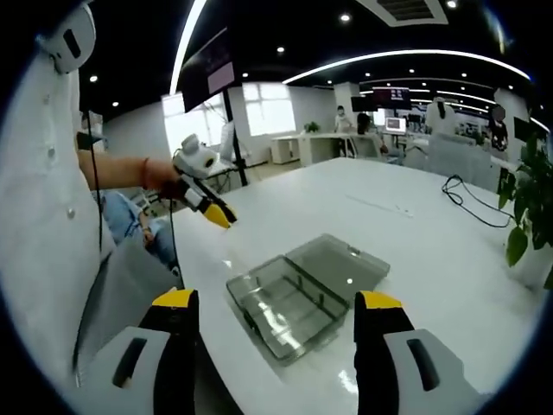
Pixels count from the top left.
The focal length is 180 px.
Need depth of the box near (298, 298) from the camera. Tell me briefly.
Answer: The depth of the box near (298, 298) is 28.2 cm.
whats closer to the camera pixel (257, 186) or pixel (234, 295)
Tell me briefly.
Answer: Measured from the camera, the closer of pixel (257, 186) and pixel (234, 295) is pixel (234, 295).
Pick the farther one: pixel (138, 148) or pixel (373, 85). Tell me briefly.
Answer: Given pixel (138, 148) and pixel (373, 85), the farther one from the lens is pixel (373, 85).
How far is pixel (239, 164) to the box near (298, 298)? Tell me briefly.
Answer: The distance separating pixel (239, 164) and the box near (298, 298) is roughly 94.2 cm.
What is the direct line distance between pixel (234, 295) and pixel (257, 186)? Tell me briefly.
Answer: The Euclidean distance from pixel (234, 295) to pixel (257, 186) measures 68.8 cm.
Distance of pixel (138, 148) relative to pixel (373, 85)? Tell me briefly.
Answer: The Euclidean distance from pixel (373, 85) to pixel (138, 148) measures 726.1 cm.
